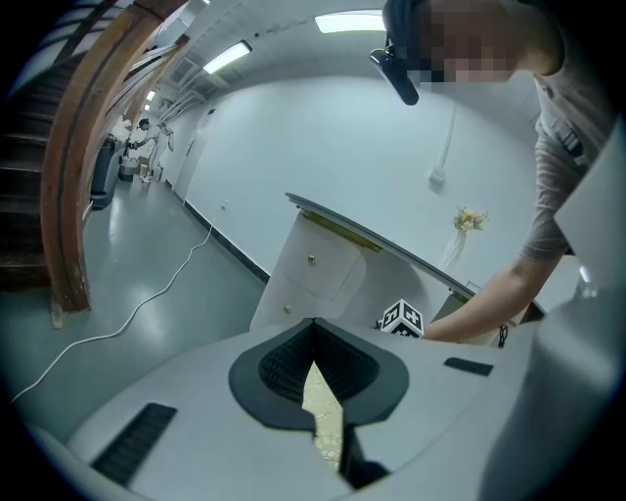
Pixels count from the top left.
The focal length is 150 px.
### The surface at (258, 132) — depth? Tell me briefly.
Roughly 1.29 m.

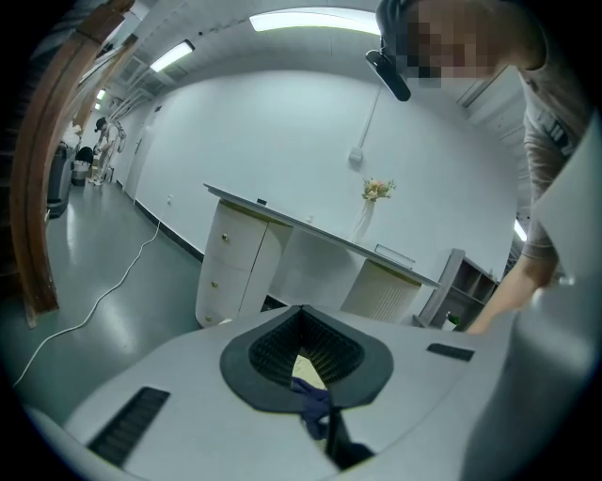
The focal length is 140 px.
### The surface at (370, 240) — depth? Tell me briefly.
Roughly 0.93 m.

